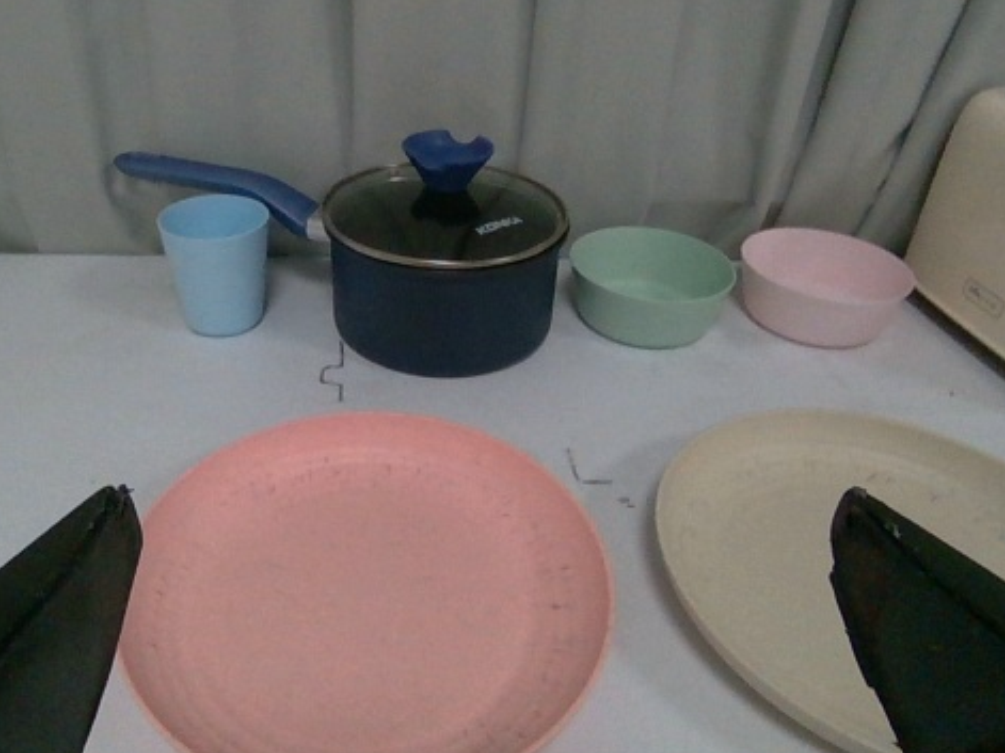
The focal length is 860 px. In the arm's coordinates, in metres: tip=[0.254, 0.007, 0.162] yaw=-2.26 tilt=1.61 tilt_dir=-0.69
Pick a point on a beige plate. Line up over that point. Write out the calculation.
Beige plate: at (775, 547)
Spot straight below the gripper: below the image
Gap right in the image ≈ 0.198 m
Gap up in the image ≈ 0.249 m
Image right, in the arm's axes = (cos(yaw), sin(yaw)) = (cos(-2.26), sin(-2.26)) = (-0.636, -0.772)
Image up, in the arm's axes = (-sin(yaw), cos(yaw)) = (0.772, -0.636)
Move = gap right × image right + gap up × image up = 0.198 × (-0.636, -0.772) + 0.249 × (0.772, -0.636) = (0.066, -0.311) m
Target = tip + move = (0.254, 0.007) + (0.066, -0.311) = (0.320, -0.304) m
Length of the move = √(0.066² + (-0.311)²) = 0.318 m
Already lined up (within 0.02 m)? 0.318 ≥ 0.02, so no
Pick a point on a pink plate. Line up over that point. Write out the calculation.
Pink plate: at (365, 602)
Spot straight below the gripper: below the image
Gap right in the image ≈ -0.012 m
Gap up in the image ≈ 0.216 m
Image right, in the arm's axes = (cos(yaw), sin(yaw)) = (cos(-2.26), sin(-2.26)) = (-0.636, -0.772)
Image up, in the arm's axes = (-sin(yaw), cos(yaw)) = (0.772, -0.636)
Move = gap right × image right + gap up × image up = -0.012 × (-0.636, -0.772) + 0.216 × (0.772, -0.636) = (0.174, -0.128) m
Target = tip + move = (0.254, 0.007) + (0.174, -0.128) = (0.428, -0.121) m
Length of the move = √(0.174² + (-0.128)²) = 0.216 m
Already lined up (within 0.02 m)? 0.216 ≥ 0.02, so no
